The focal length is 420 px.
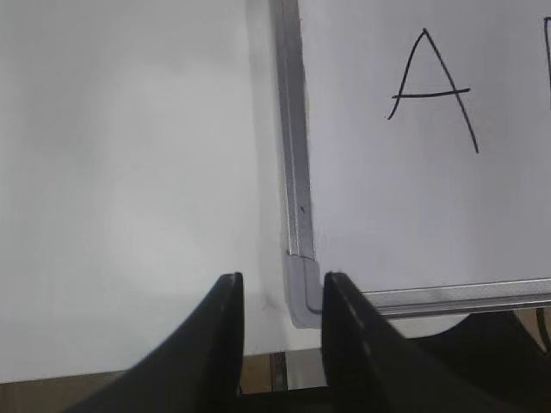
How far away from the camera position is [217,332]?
0.278 feet

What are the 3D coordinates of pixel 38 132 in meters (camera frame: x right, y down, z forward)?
(-0.142, -0.036, 0.256)

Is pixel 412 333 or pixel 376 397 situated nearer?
pixel 376 397

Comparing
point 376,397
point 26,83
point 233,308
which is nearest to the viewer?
point 376,397

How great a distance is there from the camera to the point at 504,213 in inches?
10.93

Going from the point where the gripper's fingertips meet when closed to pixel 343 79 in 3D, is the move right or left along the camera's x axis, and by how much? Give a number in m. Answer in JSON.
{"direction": "right", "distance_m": 0.040}

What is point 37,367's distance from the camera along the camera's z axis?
26.7 centimetres

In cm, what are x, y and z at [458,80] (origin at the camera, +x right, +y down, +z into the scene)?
(11.6, -7.1, 27.1)

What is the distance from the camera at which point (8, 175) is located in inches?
10.09

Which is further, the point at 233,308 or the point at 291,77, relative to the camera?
the point at 291,77

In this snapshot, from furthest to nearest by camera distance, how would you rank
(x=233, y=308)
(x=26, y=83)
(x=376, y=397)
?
(x=26, y=83), (x=233, y=308), (x=376, y=397)

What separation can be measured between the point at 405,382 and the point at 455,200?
228 millimetres

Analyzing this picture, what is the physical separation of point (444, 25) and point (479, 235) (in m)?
0.14

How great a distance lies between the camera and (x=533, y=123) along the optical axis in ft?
0.90

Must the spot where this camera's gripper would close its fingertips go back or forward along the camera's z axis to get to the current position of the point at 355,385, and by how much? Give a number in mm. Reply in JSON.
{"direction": "back", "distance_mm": 41}

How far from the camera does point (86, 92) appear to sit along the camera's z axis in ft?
0.84

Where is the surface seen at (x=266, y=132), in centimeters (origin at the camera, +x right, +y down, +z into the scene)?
(-0.6, -3.8, 26.7)

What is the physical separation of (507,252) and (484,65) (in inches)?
4.78

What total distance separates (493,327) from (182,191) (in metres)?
0.22

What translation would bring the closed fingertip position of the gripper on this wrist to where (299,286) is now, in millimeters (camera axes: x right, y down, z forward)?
(12, 23, 145)

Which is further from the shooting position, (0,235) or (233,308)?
(0,235)

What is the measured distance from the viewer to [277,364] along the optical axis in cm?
28.6

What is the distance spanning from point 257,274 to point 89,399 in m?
0.21

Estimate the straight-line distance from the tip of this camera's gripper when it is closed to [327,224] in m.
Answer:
0.15

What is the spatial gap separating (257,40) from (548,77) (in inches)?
7.39

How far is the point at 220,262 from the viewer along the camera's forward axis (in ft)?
0.89

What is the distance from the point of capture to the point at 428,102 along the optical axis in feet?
0.89
